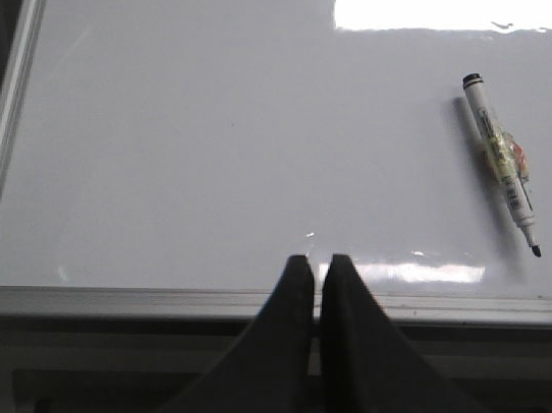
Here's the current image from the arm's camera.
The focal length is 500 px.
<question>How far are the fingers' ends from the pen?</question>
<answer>27.6 centimetres</answer>
